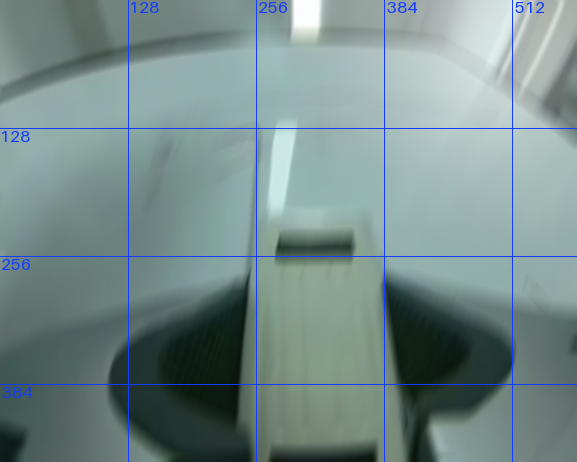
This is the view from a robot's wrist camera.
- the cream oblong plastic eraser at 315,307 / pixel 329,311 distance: 0.5 centimetres.
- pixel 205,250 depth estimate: 13.3 centimetres.
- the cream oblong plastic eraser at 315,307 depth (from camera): 8.7 centimetres.
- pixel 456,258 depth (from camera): 13.7 centimetres.
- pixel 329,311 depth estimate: 8.6 centimetres.
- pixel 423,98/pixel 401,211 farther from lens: Pixel 423,98.
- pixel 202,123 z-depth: 18.6 centimetres.
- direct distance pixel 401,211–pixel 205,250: 12.7 centimetres.
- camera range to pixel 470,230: 14.9 centimetres.
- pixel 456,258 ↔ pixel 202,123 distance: 22.3 centimetres.
